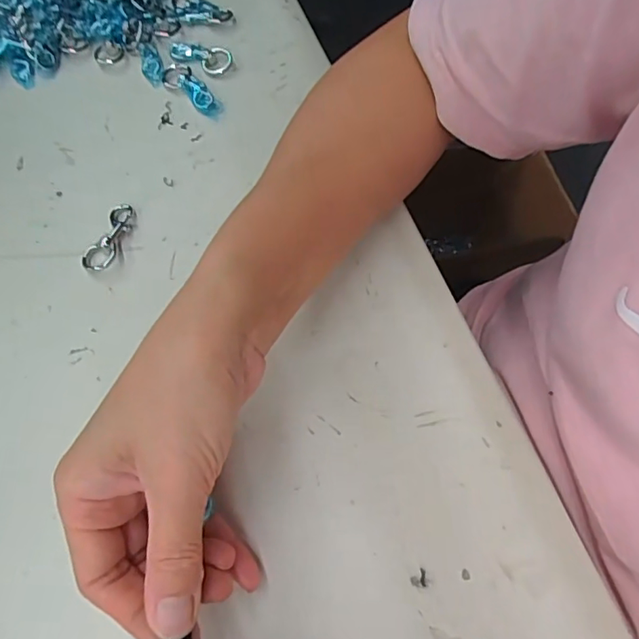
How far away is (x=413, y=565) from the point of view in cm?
24.9

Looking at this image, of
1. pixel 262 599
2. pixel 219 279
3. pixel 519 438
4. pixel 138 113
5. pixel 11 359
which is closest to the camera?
pixel 219 279

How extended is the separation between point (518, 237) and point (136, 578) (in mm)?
802

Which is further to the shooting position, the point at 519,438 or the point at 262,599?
the point at 519,438

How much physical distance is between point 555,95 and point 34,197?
0.317 metres

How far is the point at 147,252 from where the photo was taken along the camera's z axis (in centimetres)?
33.2

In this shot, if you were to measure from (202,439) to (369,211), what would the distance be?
0.506ft

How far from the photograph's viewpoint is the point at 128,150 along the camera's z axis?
366 mm

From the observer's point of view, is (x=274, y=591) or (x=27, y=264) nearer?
(x=274, y=591)

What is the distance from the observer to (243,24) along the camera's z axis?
1.364ft

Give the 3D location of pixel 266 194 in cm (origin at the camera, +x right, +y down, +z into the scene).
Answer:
(-2.6, -6.1, 25.9)

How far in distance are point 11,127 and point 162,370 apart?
285mm

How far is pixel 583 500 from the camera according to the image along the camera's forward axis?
0.294 meters

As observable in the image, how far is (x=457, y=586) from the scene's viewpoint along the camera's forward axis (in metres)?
0.245

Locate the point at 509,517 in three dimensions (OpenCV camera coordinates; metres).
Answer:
(0.091, 0.095, 0.255)

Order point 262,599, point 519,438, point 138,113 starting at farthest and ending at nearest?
point 138,113 → point 519,438 → point 262,599

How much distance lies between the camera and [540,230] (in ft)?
2.817

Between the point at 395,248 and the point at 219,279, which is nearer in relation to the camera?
the point at 219,279

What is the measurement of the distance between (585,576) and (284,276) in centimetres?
19.5

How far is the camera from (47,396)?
292 mm

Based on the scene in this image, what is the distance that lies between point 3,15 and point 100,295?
10.97 inches

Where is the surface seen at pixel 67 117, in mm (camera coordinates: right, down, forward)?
(-180, -145, 381)

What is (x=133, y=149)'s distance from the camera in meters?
0.366
